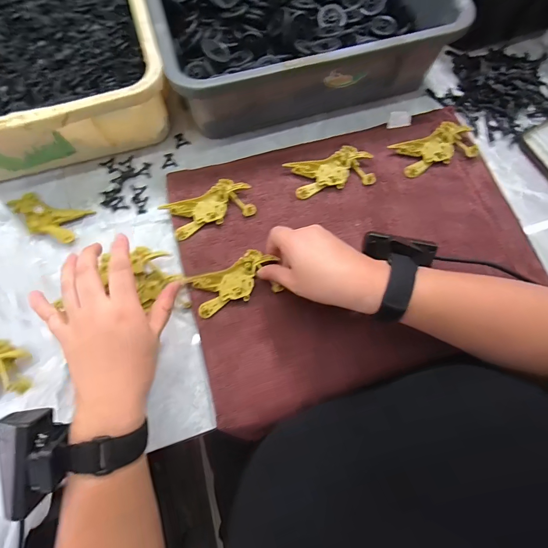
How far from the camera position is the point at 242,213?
401mm

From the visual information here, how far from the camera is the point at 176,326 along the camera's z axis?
0.365 metres

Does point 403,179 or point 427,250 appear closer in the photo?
point 427,250

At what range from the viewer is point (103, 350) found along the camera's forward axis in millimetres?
266

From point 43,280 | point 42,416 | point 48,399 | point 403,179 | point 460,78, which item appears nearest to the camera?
point 42,416

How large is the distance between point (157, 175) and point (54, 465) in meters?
0.322

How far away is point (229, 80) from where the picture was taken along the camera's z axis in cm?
37.0

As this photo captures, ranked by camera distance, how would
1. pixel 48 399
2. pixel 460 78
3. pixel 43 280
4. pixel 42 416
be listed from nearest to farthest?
pixel 42 416 < pixel 48 399 < pixel 43 280 < pixel 460 78

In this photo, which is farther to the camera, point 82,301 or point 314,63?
point 314,63

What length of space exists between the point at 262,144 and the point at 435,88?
265 millimetres

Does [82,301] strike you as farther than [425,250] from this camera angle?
No

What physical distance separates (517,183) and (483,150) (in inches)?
2.37

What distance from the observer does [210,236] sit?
39.1 centimetres

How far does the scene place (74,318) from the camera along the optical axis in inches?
11.24

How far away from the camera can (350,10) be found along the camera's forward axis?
0.479 m

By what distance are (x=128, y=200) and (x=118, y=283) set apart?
0.165m

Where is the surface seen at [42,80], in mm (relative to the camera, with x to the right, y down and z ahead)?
(-282, -237, 406)

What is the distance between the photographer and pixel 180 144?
438 mm

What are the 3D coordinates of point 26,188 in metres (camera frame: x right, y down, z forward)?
(-0.314, -0.108, 0.423)

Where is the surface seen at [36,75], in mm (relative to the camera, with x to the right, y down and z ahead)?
(-294, -245, 411)

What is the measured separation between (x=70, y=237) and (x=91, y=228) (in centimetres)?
2.5

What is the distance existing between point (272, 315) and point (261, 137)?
0.789 ft

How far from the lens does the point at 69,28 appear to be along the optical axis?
431mm
